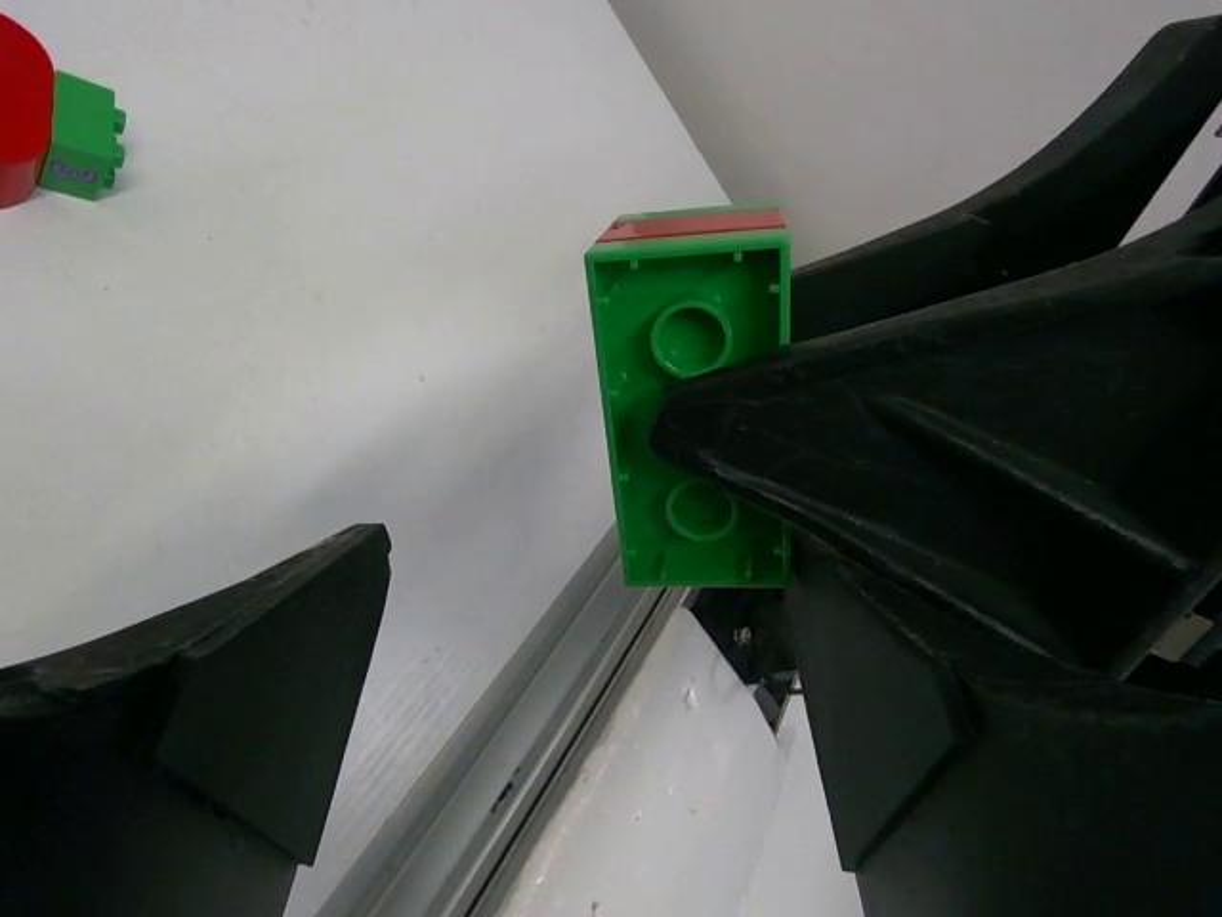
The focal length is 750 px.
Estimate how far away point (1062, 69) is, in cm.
54.3
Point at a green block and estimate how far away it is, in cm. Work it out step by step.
Location: (83, 161)
Edge pixels: (77, 195), (95, 84)
Span in the image = √((95 - 77)² + (195 - 84)²) = 112 px
Physical span ≈ 4.2 cm
Distance = focal length · physical span / span in the image = 750 · 4.2 / 112 = 28.1 cm
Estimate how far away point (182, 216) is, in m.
0.325
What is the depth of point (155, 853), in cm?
7.7
